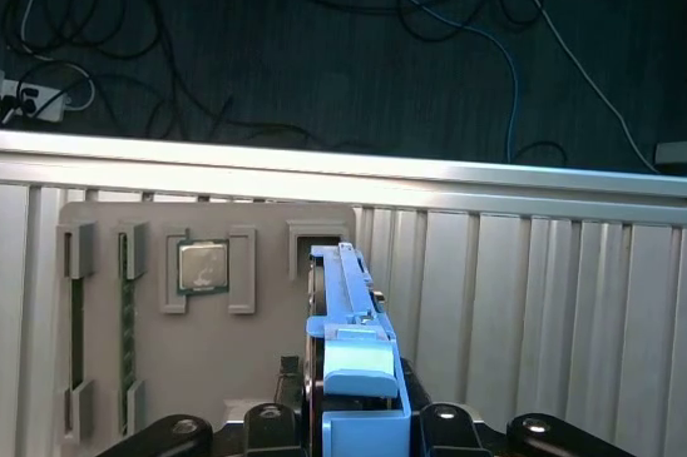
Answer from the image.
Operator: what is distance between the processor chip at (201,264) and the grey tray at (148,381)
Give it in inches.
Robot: 3.7 in
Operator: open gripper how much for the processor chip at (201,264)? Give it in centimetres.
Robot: 3.5 cm
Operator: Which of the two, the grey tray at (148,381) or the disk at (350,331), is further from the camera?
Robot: the grey tray
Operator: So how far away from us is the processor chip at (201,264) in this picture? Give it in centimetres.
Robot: 34.2 cm
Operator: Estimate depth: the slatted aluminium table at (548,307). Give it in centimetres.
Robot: 37.2 cm
